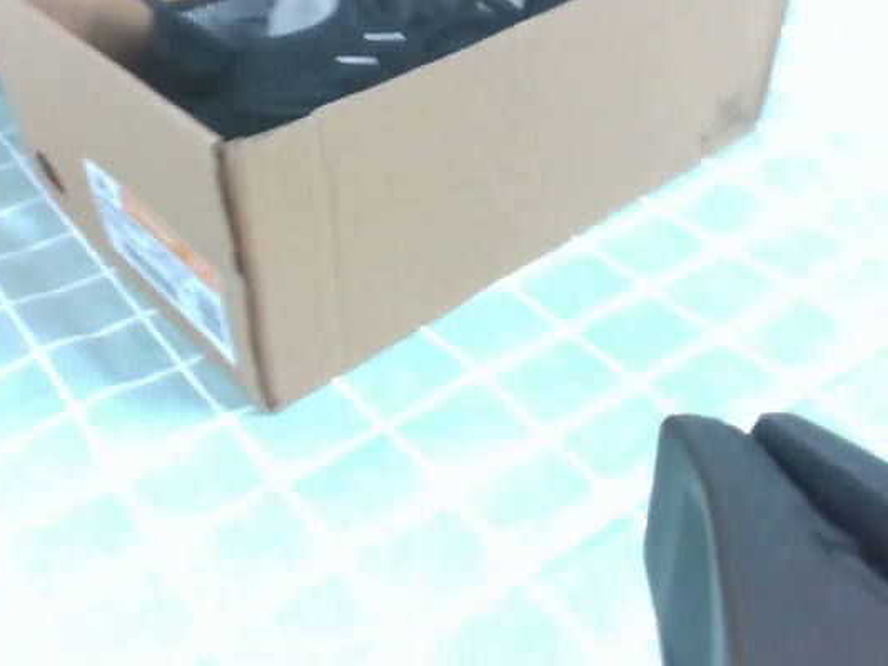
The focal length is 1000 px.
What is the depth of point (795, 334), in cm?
41.3
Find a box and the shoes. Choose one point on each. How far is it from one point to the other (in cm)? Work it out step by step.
Box: at (488, 182), depth: about 40.3 cm
Shoes: at (321, 24), depth: about 47.3 cm
Gap in the image plane: about 10.6 cm
Depth gap = 47.3 - 40.3 = 7.0 cm
Total distance = sqrt(gap in the image plane^2 + depth gap^2) = sqrt(10.6^2 + 7.0^2) = 12.7 cm
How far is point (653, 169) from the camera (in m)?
0.488
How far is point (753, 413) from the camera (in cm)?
38.0
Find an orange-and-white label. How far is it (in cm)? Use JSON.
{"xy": [162, 257], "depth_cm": 40.0}
